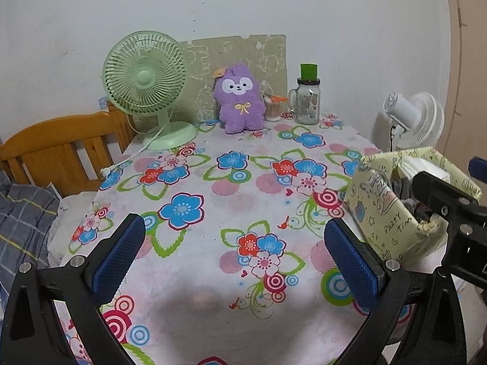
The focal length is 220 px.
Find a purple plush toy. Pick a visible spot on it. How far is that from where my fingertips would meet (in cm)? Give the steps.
Where the fingertips would meet: pixel (233, 210), depth ≈ 13.1 cm
Purple plush toy: pixel (237, 90), depth ≈ 61.5 cm
Ahead = object depth - fingertip depth = 61.5 - 13.1 = 48.4 cm
Right of the fingertips ≈ 1.3 cm
Down from the fingertips ≈ -22.3 cm
Total distance = √(ahead² + right² + down²) = √(48.4² + 1.3² + (-22.3)²) = 53.3 cm
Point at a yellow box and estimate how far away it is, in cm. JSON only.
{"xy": [389, 227], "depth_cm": 20.1}
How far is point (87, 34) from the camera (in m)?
0.539
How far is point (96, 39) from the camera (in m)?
0.557
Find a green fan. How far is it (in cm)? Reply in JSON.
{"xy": [144, 71], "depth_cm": 43.3}
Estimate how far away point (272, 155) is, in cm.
50.2
